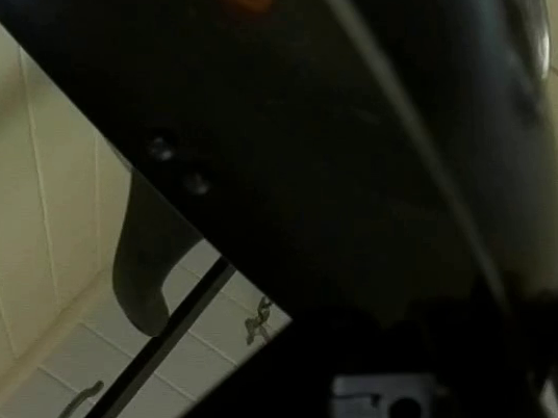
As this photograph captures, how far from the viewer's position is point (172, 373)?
1.170m

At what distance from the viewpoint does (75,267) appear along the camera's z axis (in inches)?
42.58

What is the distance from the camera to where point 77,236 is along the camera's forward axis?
1.011 meters

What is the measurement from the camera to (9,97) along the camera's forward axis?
26.54 inches

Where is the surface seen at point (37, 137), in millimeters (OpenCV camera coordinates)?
(-226, -68, 761)

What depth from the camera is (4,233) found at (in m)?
0.832

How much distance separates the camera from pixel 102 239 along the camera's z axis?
111.2cm

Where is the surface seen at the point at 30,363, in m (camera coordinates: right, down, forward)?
(-0.348, 0.220, 1.146)

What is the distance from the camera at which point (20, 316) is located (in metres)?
1.025

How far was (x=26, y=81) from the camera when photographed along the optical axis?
679 millimetres

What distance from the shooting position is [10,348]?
3.515 ft
